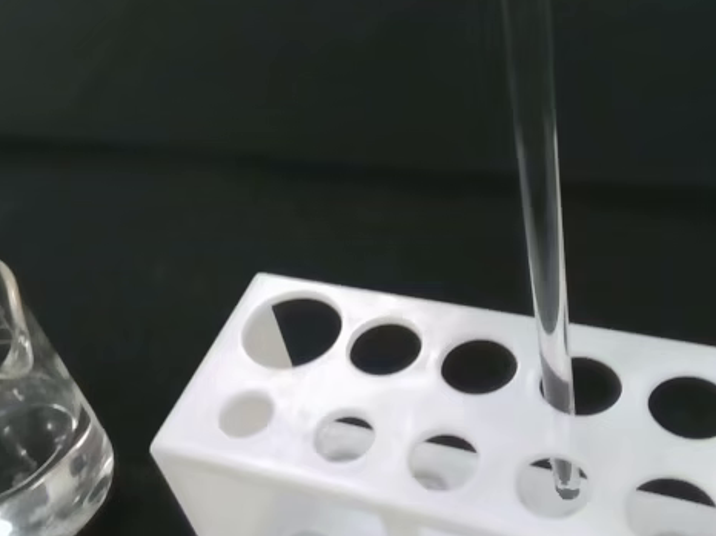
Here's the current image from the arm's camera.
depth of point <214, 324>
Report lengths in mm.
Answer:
I'd estimate 422 millimetres.
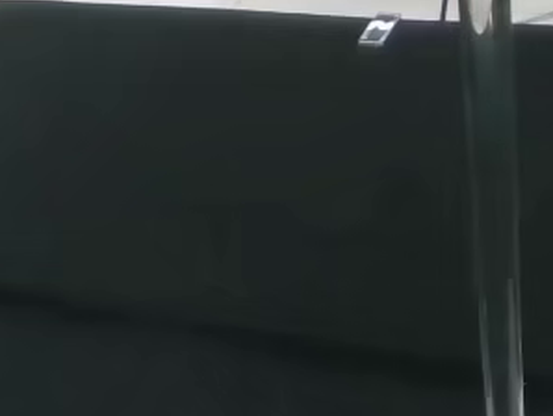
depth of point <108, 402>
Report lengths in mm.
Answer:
I'd estimate 558 millimetres.
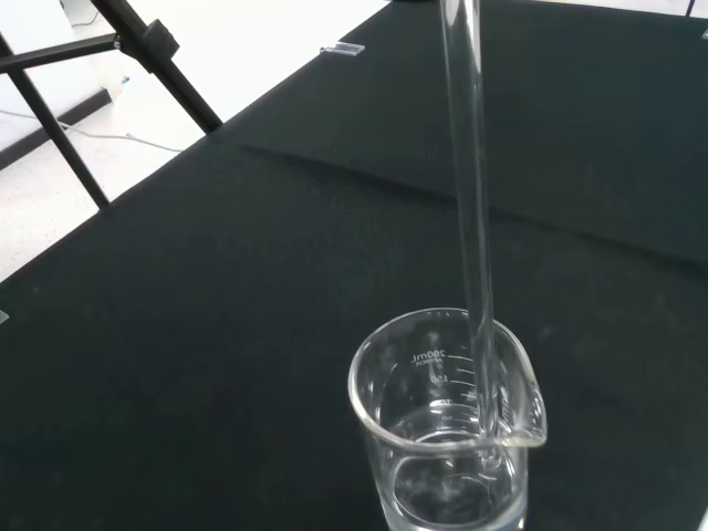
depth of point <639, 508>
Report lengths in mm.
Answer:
I'd estimate 303 millimetres.
